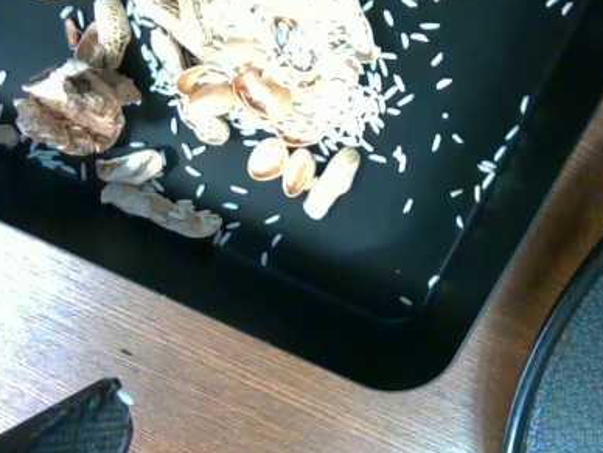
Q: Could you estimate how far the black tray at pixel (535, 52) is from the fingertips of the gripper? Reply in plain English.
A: Distance from the fingertips to the black tray at pixel (535, 52): 15.2 centimeters.
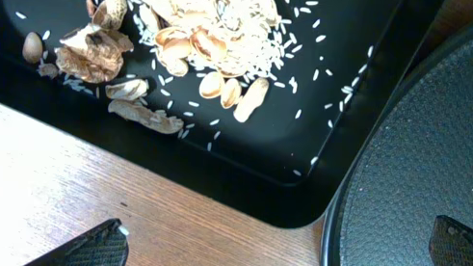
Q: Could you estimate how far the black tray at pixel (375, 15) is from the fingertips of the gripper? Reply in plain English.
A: Distance from the fingertips to the black tray at pixel (375, 15): 15.2 centimeters.
